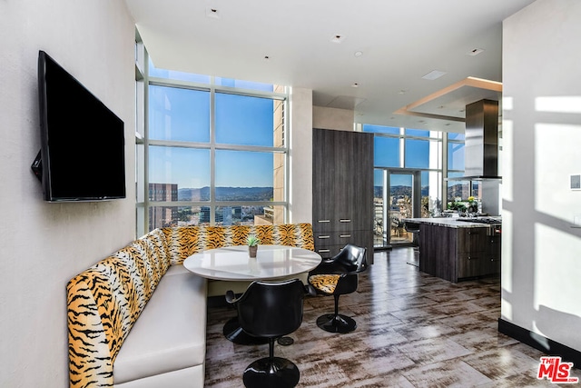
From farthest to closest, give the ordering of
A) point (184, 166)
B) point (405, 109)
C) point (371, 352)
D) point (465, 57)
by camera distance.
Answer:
1. point (405, 109)
2. point (184, 166)
3. point (465, 57)
4. point (371, 352)

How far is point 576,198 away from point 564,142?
1.59 feet

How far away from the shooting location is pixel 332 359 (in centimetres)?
233

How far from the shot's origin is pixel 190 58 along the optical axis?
3.60 m

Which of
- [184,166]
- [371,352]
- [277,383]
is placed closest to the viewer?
[277,383]

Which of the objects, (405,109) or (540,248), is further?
(405,109)

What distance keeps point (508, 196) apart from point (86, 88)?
12.0ft

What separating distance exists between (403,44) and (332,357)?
11.4 ft

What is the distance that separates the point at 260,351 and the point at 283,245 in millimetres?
1500

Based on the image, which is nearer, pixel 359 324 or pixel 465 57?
pixel 359 324

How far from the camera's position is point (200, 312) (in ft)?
7.20

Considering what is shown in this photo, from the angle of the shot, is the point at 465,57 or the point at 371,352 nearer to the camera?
the point at 371,352

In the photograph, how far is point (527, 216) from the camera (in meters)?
2.55

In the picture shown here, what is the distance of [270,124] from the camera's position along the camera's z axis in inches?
191

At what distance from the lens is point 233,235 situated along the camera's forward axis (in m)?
3.88

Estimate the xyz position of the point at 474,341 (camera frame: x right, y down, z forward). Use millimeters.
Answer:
(1788, 1430, 2633)

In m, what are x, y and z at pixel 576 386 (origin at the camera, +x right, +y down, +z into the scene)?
(2.12, 1.43, 2.01)

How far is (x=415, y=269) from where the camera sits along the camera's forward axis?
5234 millimetres

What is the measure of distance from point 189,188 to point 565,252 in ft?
14.8

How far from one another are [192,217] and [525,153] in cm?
431

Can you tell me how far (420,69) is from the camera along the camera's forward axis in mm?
3893

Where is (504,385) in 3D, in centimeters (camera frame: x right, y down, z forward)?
(159, 142, 201)

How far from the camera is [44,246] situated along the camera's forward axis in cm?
132
